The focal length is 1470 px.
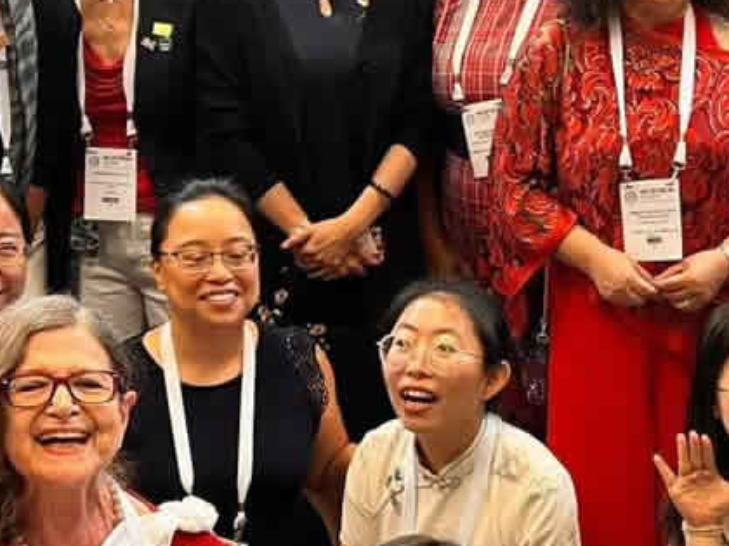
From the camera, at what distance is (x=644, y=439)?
339 centimetres

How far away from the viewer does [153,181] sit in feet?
13.3

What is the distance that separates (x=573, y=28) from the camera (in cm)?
340

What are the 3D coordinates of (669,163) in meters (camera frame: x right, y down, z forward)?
(0.69, -0.25, 3.30)

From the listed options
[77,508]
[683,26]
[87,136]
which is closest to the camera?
[77,508]

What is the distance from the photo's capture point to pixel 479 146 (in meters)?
3.87

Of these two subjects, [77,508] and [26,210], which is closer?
[77,508]

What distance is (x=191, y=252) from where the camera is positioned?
3.16 meters

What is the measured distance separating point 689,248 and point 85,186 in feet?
5.45

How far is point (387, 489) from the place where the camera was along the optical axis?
302 cm

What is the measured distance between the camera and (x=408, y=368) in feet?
9.54

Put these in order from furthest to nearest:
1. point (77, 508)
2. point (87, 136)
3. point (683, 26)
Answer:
point (87, 136) > point (683, 26) > point (77, 508)

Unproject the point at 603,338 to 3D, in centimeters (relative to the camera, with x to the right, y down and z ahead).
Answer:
(56, 15, 339)

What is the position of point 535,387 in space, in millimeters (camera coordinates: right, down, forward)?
(446, 298, 3803)

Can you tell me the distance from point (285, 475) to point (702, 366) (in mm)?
939

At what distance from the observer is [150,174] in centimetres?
406

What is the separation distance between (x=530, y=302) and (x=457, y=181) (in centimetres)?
56

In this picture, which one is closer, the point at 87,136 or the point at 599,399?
the point at 599,399

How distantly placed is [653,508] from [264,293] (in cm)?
127

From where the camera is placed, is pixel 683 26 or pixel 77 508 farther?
pixel 683 26

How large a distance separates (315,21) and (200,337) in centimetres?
109

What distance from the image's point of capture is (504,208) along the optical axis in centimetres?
346

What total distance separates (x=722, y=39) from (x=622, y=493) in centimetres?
108
